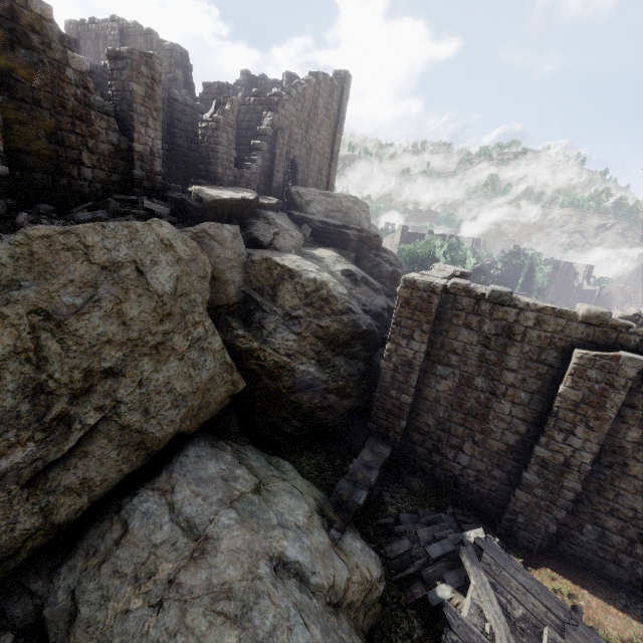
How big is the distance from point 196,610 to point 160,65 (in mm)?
17000

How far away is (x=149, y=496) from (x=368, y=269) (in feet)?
57.5

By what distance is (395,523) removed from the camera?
395 inches

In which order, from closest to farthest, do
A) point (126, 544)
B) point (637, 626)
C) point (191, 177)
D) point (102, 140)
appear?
point (126, 544), point (637, 626), point (102, 140), point (191, 177)

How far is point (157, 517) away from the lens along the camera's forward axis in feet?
23.3

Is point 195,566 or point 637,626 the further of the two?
point 637,626

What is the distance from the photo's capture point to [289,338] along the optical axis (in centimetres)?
1147

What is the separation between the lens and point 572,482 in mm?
9188

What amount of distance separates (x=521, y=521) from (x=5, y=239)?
15.7m

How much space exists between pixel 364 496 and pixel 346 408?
3896mm

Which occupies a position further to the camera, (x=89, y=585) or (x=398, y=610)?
(x=398, y=610)

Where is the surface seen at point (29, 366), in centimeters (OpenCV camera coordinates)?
(-609, 93, 671)

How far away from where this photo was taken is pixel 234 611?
5480mm

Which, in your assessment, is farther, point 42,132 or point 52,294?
point 42,132

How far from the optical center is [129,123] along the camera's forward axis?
40.2 feet

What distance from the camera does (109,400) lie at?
7672 millimetres

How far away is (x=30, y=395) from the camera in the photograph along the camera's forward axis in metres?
6.68

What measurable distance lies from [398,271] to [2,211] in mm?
19564

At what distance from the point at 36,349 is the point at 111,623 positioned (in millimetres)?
5365

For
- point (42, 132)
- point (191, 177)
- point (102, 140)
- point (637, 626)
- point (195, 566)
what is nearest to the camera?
point (195, 566)

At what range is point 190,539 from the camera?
674 cm

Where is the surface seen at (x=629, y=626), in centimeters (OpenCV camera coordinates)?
(801, 794, 837)

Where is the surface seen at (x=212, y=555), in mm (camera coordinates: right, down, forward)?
(-2146, 4598, 6328)
